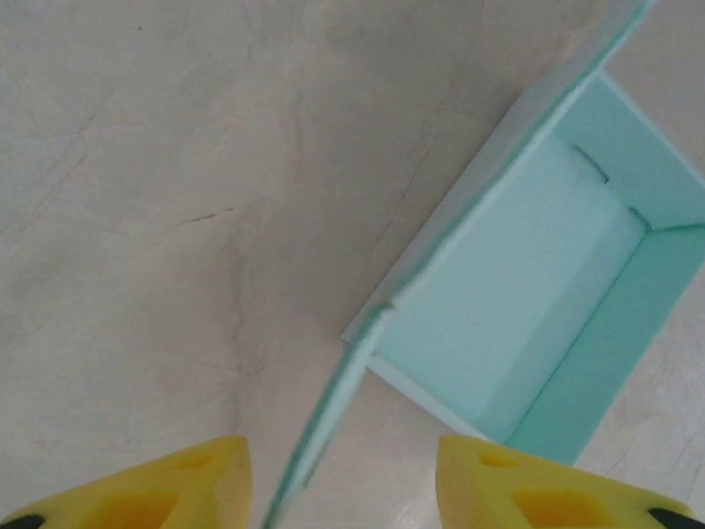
> Looking at this photo, what's the depth of the point at (189, 493)? Give it in cm. No need to be exact. Return JSON.
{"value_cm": 7}
> Give me the direct distance from the point at (382, 302) to the point at (553, 341). Give it in cm. No need to be exact. Return JSON.
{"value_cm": 9}
> in the picture how much farther away the point at (553, 341) is than the point at (298, 470)
Give it in cm. No need to be exact. Return JSON.
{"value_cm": 3}
> Give me the range from the camera to the point at (366, 180). Give it in cm. No need to be exact. Return JSON.
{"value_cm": 22}
> Check which of the point at (382, 302) and the point at (684, 42) is farther from the camera. Return JSON.
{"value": "point at (684, 42)"}
> Range to the point at (239, 151)? Give it in cm. No need to be exact. Return JSON.
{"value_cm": 21}
